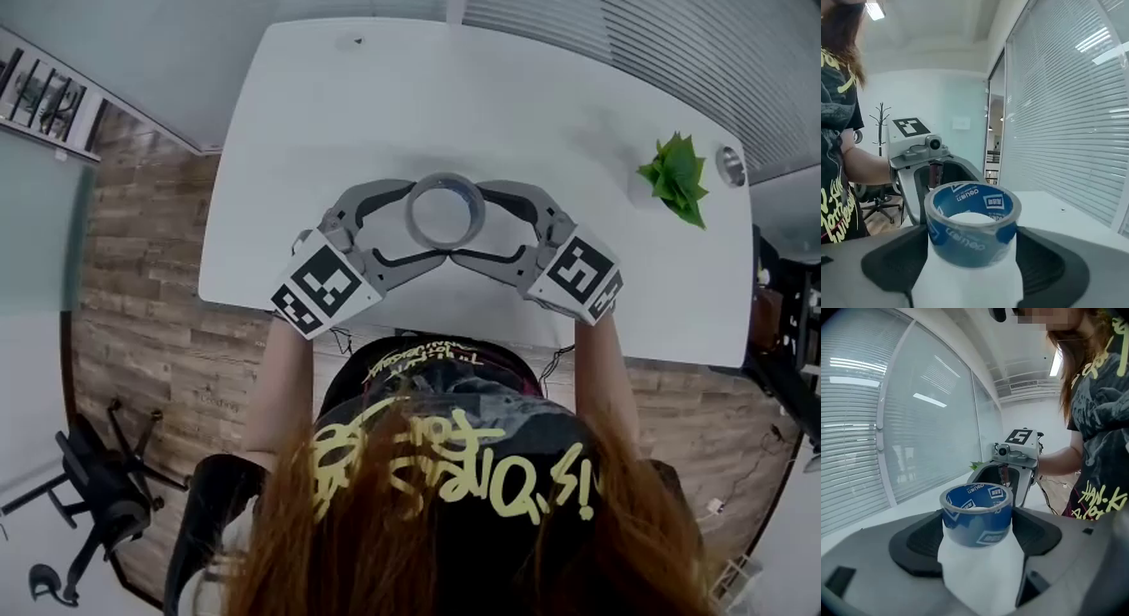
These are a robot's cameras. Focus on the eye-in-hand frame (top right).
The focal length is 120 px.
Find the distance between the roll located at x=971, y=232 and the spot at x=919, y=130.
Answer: 17.8 cm
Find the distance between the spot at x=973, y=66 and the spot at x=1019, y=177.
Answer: 226.2 cm
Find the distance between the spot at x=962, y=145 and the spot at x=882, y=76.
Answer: 217.4 cm
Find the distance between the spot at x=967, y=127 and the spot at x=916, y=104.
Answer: 101.4 cm
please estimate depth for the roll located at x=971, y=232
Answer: 6.6 cm
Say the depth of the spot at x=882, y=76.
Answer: 187.1 cm
